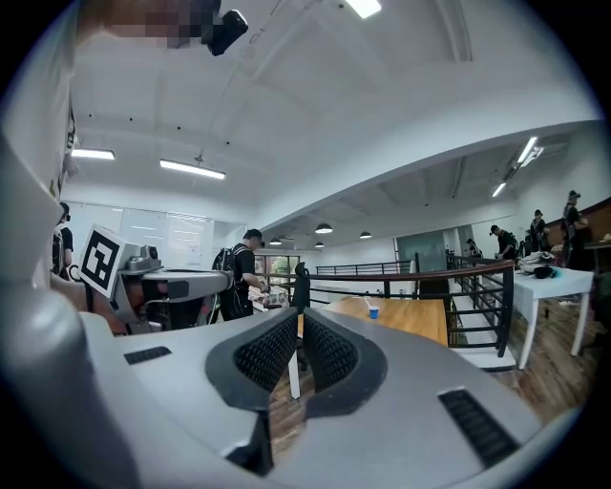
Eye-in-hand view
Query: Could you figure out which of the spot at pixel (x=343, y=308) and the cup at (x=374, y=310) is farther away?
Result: That would be the spot at pixel (x=343, y=308).
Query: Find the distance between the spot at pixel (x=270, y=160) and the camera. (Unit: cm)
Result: 331.4 centimeters, roughly.
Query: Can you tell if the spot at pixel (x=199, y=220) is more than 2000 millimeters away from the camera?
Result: yes
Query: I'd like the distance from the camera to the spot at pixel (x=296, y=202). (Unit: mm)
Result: 2749 millimeters or so.
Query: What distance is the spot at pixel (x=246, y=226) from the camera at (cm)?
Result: It's 398.3 centimeters away.
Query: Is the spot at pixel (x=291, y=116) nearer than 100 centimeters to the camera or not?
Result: no
